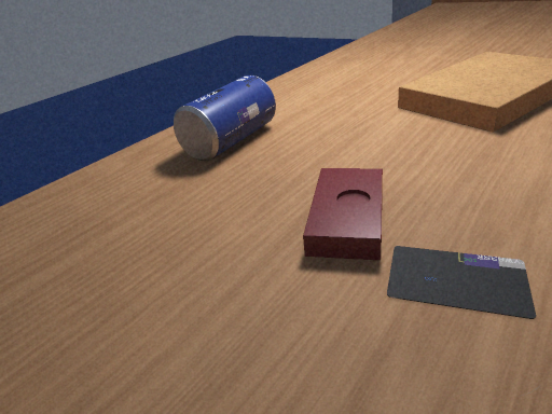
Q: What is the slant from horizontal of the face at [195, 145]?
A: around 90°
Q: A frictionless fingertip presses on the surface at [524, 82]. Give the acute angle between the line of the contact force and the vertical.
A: around 0°
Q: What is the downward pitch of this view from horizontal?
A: around 33°
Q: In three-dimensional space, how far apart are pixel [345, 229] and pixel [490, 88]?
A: around 315 millimeters
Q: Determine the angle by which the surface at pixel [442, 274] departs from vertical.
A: around 90°
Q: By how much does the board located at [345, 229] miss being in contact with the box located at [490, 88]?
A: around 168 millimeters
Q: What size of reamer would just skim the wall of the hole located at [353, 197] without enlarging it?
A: around 27 millimeters
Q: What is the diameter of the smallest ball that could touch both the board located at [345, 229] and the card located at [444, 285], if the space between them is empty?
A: around 8 millimeters
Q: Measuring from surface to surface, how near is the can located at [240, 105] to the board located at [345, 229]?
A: around 125 millimeters
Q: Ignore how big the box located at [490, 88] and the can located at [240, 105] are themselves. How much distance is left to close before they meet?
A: around 161 millimeters
